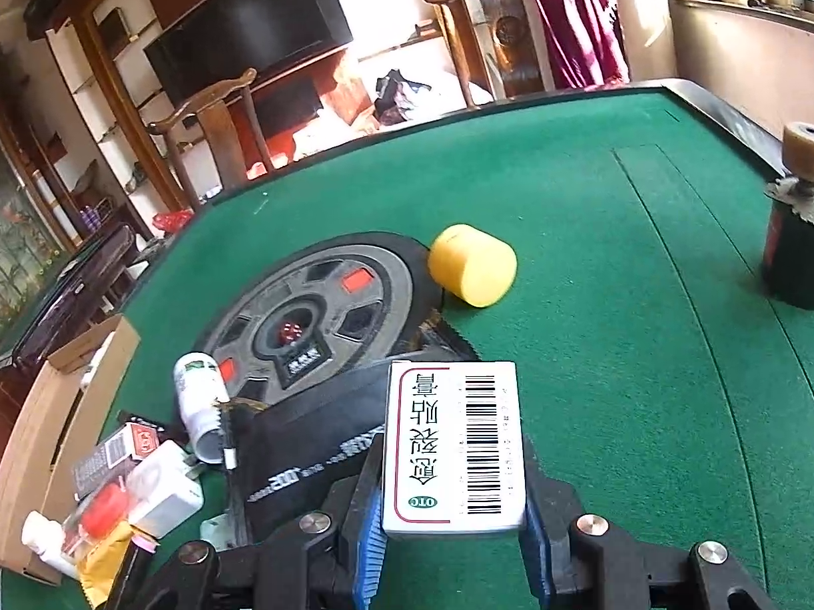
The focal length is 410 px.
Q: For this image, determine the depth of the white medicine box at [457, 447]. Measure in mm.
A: About 97 mm from the camera.
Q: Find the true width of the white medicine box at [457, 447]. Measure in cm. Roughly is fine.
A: It's about 3 cm across.
